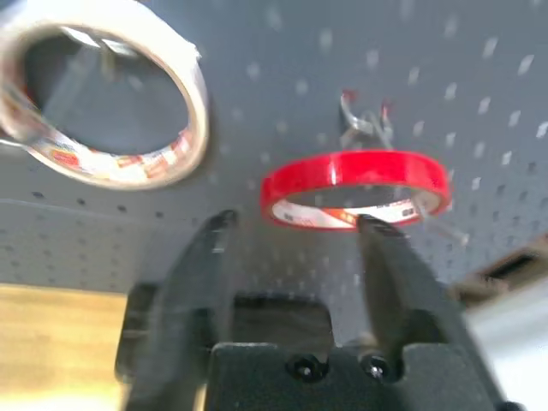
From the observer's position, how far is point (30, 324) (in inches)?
11.44

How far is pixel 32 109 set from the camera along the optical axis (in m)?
0.156

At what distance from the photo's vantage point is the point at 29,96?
15.2 cm

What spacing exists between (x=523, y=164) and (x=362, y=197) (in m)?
0.114

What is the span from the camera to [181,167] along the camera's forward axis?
18.7cm

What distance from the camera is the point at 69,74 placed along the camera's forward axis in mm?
153

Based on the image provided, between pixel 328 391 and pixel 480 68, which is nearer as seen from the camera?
pixel 328 391

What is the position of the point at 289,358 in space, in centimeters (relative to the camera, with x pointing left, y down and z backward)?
(-0.4, 2.9, -6.4)

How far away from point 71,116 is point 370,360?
6.93 inches

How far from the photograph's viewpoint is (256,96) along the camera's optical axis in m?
0.175

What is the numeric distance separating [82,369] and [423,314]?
0.983 ft

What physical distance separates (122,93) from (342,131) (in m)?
0.119

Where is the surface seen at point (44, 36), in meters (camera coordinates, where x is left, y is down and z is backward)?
(0.088, -0.067, -0.134)

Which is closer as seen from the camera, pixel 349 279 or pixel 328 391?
pixel 328 391

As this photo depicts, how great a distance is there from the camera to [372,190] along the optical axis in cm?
22.4

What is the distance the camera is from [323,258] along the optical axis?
30.2cm

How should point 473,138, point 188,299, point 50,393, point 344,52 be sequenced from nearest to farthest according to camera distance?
1. point 188,299
2. point 344,52
3. point 473,138
4. point 50,393

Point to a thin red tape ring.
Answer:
[354,189]
